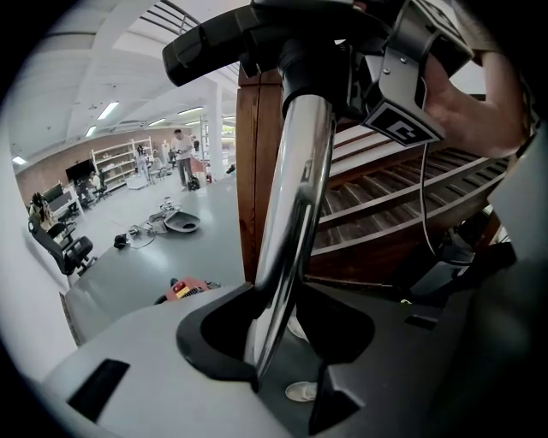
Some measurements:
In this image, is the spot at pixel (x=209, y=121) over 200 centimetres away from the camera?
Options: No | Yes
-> Yes
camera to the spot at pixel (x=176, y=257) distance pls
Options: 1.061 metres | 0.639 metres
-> 1.061 metres
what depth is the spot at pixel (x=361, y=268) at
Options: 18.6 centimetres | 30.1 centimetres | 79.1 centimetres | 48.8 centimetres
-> 79.1 centimetres
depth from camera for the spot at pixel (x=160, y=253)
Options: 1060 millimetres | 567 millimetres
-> 1060 millimetres
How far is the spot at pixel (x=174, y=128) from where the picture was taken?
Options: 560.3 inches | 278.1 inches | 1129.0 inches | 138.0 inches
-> 138.0 inches
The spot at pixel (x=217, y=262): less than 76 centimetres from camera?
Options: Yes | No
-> No
